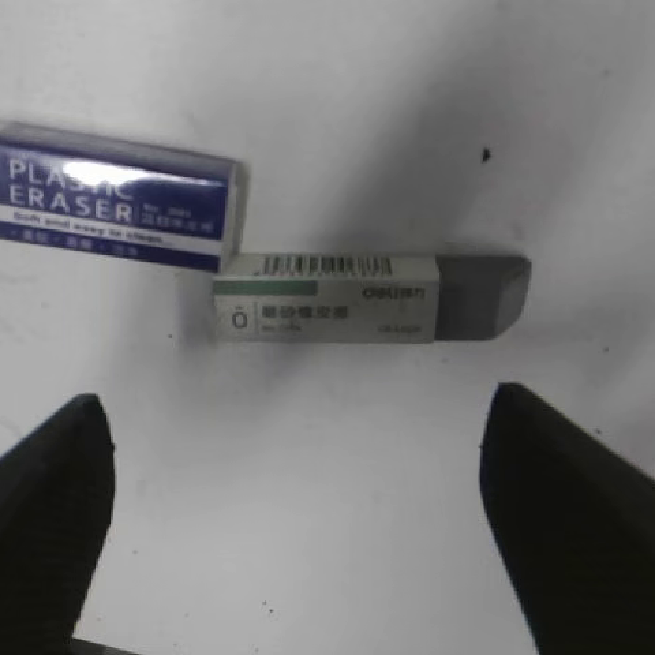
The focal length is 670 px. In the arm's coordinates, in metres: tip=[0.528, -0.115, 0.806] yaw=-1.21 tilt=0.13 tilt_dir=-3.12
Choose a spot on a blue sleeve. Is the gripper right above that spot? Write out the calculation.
Blue sleeve: pixel (105, 195)
Spot straight below the gripper: (302, 351)
Offset right in the image: about -0.037 m
Offset up in the image: about 0.035 m
Image right, in the arm's axes = (cos(yaw), sin(yaw)) = (cos(-1.21), sin(-1.21)) = (0.353, -0.936)
Image up, in the arm's axes = (-sin(yaw), cos(yaw)) = (0.936, 0.353)
Move = offset right * image right + offset up * image up = -0.037 * (0.353, -0.936) + 0.035 * (0.936, 0.353) = (0.020, 0.047) m
New position = tip + move = (0.528, -0.115) + (0.020, 0.047) = (0.548, -0.068) m
Distance to move = sqrt(0.020^2 + 0.047^2) = 0.051 m
Lined up (within 0.02 m)? 0.051 >= 0.02, so no
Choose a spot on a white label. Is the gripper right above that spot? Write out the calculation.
White label: pixel (371, 302)
Spot straight below the gripper: (302, 351)
Offset right in the image: about 0.014 m
Offset up in the image: about 0.013 m
Image right, in the arm's axes = (cos(yaw), sin(yaw)) = (cos(-1.21), sin(-1.21)) = (0.353, -0.936)
Image up, in the arm's axes = (-sin(yaw), cos(yaw)) = (0.936, 0.353)
Move = offset right * image right + offset up * image up = 0.014 * (0.353, -0.936) + 0.013 * (0.936, 0.353) = (0.017, -0.009) m
New position = tip + move = (0.528, -0.115) + (0.017, -0.009) = (0.545, -0.124) m
Distance to move = sqrt(0.017^2 + (-0.009)^2) = 0.019 m
Lined up (within 0.02 m)? 0.019 < 0.02, so yes
